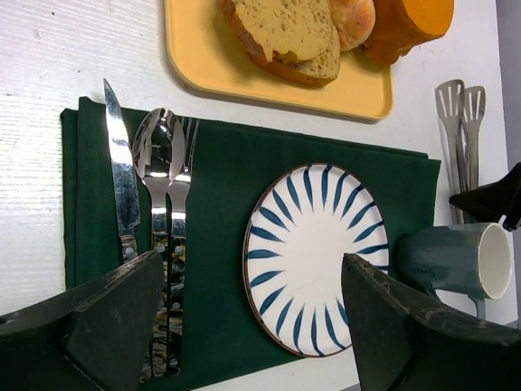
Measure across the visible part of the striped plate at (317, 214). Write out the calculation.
True size ≈ 19.9 cm
Edge pixels: (272, 337), (352, 175)
Size in pixels = √((352 − 272)² + (337 − 175)²) = 181 px
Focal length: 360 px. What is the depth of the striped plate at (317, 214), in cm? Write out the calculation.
Depth = focal length × true size ÷ size in pixels = 360 × 19.9 ÷ 181 = 39.6 cm
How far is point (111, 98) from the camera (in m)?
0.268
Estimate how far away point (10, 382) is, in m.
0.060
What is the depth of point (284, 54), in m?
0.333
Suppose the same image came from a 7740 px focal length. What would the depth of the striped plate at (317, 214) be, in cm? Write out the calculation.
Depth = focal length × true size ÷ size in pixels = 7740 × 19.9 ÷ 181 = 851.0 cm
